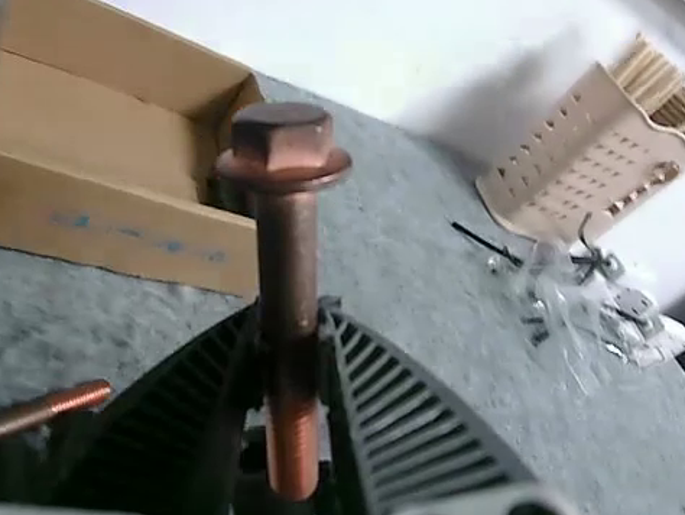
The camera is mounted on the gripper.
Looking through the camera, pixel (587, 365) is about 55.0 centimeters away.
The estimated depth of pixel (509, 240) from the camera is 63.7 centimeters.
Pixel (181, 41) appears at a camera distance of 38.1 centimeters.
The Euclidean distance from pixel (509, 240) to pixel (28, 252) measures 46.6 centimeters.
Pixel (677, 158) has a depth from the camera of 69.3 centimeters.
Relative to the camera, pixel (28, 252) sits at a depth of 27.9 centimeters.
